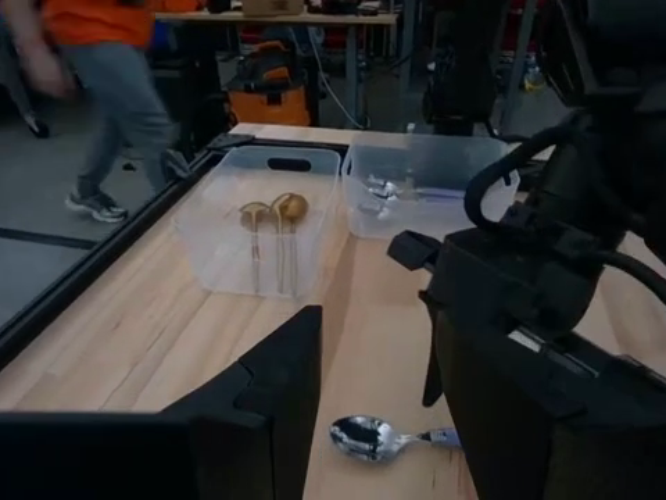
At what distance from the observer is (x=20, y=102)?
3.104 m

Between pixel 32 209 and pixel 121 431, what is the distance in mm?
2784

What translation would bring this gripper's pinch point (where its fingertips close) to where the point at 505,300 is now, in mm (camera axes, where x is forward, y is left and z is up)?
(91, -64, -3)

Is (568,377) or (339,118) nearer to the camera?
(568,377)

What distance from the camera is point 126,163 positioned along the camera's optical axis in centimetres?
278.0

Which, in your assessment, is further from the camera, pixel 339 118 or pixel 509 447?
pixel 339 118

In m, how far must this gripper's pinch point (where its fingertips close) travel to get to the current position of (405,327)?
0.316

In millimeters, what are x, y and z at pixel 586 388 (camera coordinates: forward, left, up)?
(65, -38, -21)

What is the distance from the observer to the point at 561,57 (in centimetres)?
21.7

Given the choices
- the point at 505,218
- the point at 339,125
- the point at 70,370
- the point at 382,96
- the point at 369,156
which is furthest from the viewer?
the point at 382,96

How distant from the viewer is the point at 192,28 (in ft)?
9.427

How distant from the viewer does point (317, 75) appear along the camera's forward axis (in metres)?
2.850

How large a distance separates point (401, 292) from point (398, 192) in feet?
0.665

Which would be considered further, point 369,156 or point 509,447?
point 369,156

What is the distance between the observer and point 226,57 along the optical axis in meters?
3.498

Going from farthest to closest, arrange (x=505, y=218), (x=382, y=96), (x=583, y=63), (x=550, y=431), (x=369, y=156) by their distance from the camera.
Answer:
(x=382, y=96) > (x=369, y=156) > (x=505, y=218) > (x=583, y=63) > (x=550, y=431)

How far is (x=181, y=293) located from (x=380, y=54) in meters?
3.844

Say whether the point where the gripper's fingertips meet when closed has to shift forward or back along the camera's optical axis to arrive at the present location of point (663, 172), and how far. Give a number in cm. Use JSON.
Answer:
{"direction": "forward", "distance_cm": 5.7}

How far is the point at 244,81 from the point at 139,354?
241.9 centimetres

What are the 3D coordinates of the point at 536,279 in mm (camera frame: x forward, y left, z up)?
(202, -93, -14)

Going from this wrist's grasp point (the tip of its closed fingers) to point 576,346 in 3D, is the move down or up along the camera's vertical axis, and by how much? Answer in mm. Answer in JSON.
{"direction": "down", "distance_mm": 29}

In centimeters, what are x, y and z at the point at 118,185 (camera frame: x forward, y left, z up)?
(253.7, 119.5, 36.0)

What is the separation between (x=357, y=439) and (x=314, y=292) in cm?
18.2

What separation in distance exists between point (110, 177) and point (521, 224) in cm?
281.2

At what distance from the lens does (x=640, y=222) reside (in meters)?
0.183

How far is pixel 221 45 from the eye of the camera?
3.225 m

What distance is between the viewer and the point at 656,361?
0.372m
